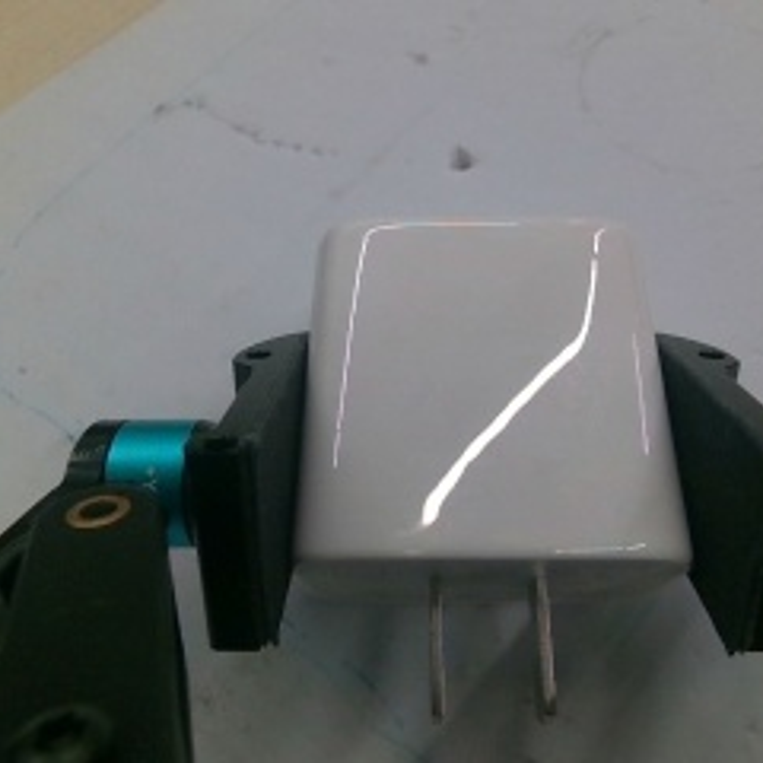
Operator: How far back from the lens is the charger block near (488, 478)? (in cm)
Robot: 8.2 cm from the camera.
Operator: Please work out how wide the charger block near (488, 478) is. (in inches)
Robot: It measures about 1.8 in.
